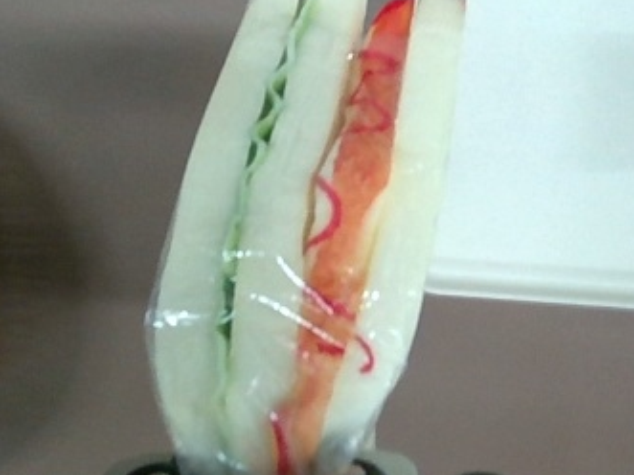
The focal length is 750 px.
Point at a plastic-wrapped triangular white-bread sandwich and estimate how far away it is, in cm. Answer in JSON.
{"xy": [290, 290], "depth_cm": 12.0}
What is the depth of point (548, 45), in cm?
40.9
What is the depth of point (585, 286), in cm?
44.6
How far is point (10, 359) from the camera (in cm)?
45.3
